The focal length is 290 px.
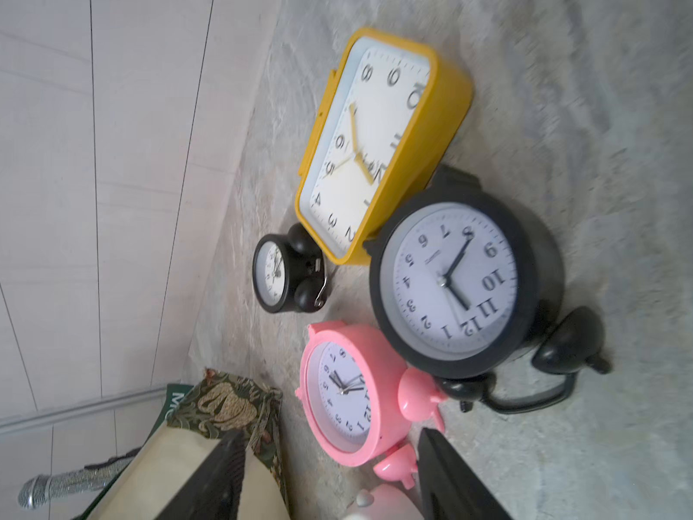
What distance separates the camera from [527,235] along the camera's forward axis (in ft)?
0.470

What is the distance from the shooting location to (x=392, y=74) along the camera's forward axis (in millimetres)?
235

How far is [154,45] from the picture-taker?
37.2cm

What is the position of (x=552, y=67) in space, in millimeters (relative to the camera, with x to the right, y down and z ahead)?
(112, -97, 168)

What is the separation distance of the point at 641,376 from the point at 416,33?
0.247 meters

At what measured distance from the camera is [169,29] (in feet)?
1.211

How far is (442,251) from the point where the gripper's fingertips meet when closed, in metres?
0.123

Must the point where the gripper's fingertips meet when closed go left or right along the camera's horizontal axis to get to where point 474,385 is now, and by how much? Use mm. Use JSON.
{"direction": "right", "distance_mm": 83}

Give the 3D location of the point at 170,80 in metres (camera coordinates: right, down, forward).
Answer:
(-0.246, -0.231, 0.403)

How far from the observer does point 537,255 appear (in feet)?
0.468

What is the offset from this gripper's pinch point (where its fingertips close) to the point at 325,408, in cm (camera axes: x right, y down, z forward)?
(-1.8, 8.0, 18.2)

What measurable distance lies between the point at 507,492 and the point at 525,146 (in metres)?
0.197

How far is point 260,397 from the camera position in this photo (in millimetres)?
387

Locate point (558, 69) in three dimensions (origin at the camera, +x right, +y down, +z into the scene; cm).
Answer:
(11.4, -9.5, 16.7)

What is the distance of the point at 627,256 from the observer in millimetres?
145

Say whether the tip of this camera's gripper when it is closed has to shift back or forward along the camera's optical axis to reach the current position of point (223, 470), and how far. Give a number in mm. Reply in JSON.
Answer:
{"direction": "back", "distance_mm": 21}

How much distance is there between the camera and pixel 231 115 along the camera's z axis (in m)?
0.466

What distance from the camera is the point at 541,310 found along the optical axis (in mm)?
144

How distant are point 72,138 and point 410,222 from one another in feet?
1.579

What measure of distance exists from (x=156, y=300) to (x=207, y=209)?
25.7 centimetres

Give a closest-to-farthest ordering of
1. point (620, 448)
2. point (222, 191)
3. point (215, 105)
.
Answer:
point (620, 448) → point (215, 105) → point (222, 191)

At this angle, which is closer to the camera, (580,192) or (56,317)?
(580,192)

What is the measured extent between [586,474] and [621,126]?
16.4 cm

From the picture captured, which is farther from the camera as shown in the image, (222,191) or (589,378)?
(222,191)

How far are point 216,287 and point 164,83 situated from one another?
0.350m

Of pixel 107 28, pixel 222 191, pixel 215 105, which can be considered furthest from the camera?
pixel 222 191

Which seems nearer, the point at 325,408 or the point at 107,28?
the point at 325,408
